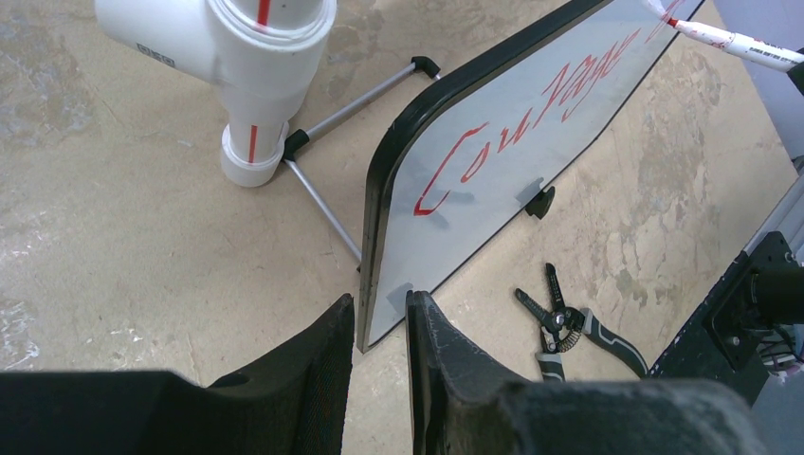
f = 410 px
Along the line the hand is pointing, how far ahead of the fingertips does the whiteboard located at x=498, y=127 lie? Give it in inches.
1.3 inches
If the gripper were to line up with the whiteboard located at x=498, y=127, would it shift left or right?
right
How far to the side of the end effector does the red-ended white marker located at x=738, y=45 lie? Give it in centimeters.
right 18.5 centimeters
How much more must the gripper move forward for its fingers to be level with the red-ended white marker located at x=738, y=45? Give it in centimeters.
13.7 centimeters
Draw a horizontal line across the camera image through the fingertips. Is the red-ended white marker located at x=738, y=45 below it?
no
